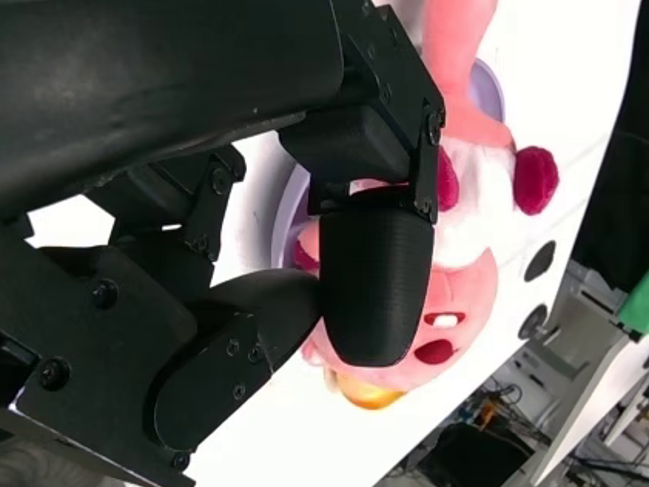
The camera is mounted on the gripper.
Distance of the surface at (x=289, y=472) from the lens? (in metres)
0.571 metres.
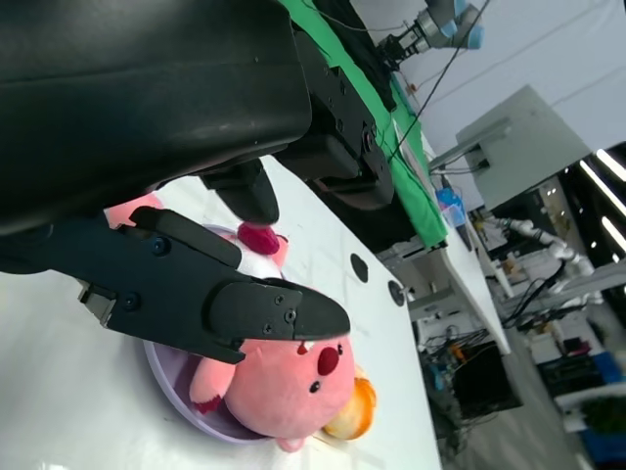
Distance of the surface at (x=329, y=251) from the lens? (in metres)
0.648 metres.
